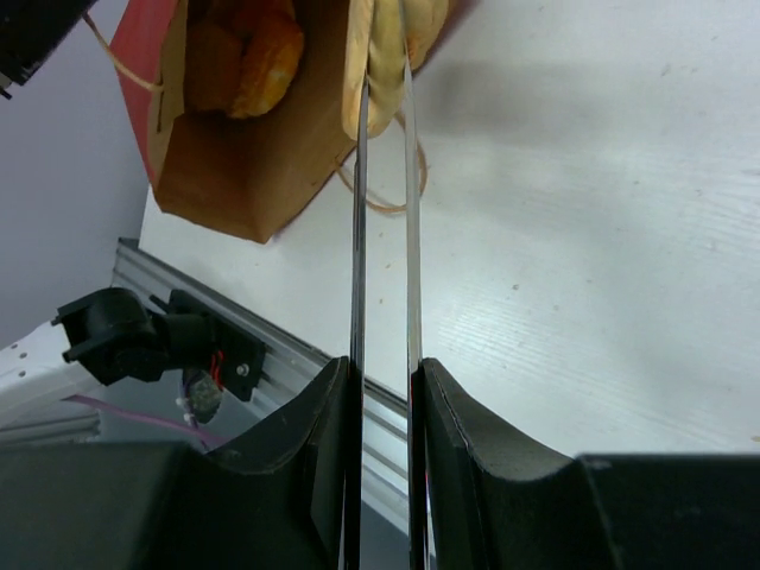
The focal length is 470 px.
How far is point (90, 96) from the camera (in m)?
0.633
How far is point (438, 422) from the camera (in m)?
0.098
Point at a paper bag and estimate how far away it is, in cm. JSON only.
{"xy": [239, 178], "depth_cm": 50.1}
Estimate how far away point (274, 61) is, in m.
0.449
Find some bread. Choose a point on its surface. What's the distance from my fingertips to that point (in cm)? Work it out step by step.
Where the fingertips would meet: at (385, 348), depth ~ 14.9 cm
Bread: at (215, 48), depth ~ 46.1 cm
Ahead = object depth - fingertip depth = 46.1 - 14.9 = 31.2 cm
Right of the fingertips ~ -17.2 cm
Down from the fingertips ~ -26.2 cm
Total distance = sqrt(ahead**2 + right**2 + down**2) = sqrt(31.2**2 + (-17.2)**2 + (-26.2)**2) = 44.2 cm
